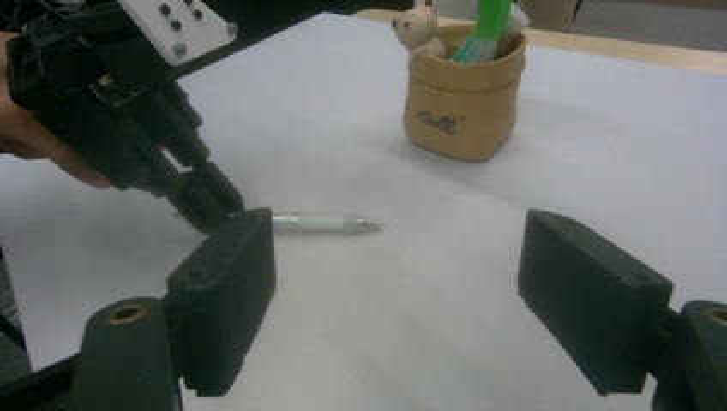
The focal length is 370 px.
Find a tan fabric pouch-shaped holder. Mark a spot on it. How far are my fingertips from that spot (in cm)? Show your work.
Where the fingertips would meet: at (392, 227), depth ≈ 11.2 cm
Tan fabric pouch-shaped holder: at (460, 110), depth ≈ 24.9 cm
Ahead = object depth − fingertip depth = 24.9 − 11.2 = 13.7 cm
Right of the fingertips ≈ 5.6 cm
Down from the fingertips ≈ -7.0 cm
Distance = √(ahead² + right² + down²) = √(13.7² + 5.6² + (-7.0)²) = 16.4 cm
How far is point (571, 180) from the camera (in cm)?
24.9
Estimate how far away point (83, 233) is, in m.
0.285
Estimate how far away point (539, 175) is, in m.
0.257
